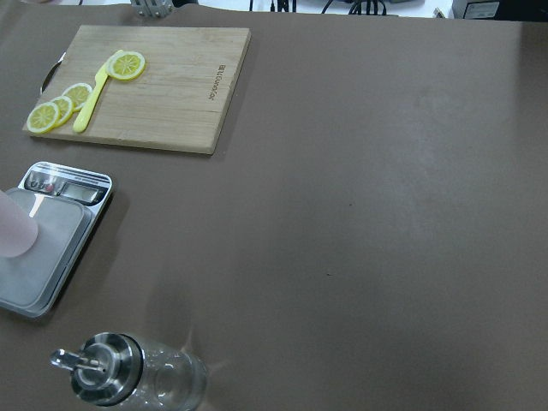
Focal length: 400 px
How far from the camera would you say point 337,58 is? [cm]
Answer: 61.5
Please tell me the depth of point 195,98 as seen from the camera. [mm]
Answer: 603
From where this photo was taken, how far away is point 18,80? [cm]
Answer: 71.2
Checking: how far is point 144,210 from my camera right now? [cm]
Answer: 54.8
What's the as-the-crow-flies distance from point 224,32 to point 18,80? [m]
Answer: 0.389
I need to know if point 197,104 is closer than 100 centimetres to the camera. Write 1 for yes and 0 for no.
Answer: 1
